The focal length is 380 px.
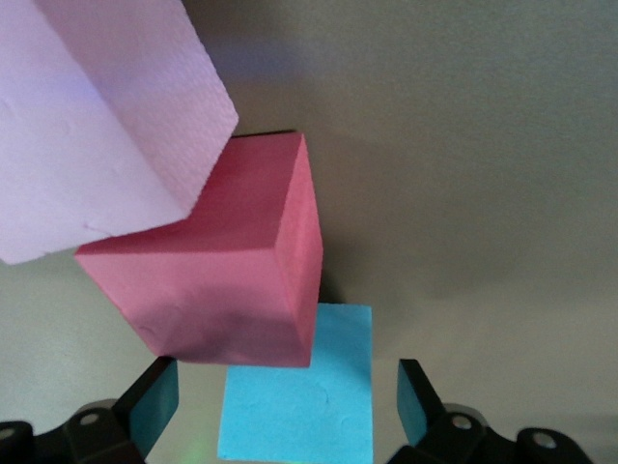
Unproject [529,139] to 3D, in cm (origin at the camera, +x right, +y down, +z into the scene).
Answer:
(8.1, -3.6, 13.8)

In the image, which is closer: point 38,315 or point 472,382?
point 38,315

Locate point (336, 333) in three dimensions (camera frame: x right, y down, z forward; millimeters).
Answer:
(10, 41, 158)

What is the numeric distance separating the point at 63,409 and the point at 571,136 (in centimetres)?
38.8

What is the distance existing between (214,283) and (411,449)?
6.4 cm

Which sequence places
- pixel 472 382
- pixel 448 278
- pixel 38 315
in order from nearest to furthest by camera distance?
pixel 448 278 → pixel 38 315 → pixel 472 382

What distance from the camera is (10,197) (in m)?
0.090

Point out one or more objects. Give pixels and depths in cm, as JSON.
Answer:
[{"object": "light blue block", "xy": [300, 396], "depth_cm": 14.8}]

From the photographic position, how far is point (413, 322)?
211mm

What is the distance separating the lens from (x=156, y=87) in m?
0.089

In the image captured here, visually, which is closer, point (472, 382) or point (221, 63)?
point (221, 63)

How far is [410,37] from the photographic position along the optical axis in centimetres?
11.8

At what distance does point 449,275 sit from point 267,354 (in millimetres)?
105

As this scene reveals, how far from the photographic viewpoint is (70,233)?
0.321 ft

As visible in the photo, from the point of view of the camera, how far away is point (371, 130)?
0.138 meters

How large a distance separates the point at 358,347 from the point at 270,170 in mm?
83

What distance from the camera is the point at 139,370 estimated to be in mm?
259

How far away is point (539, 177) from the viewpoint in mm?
148
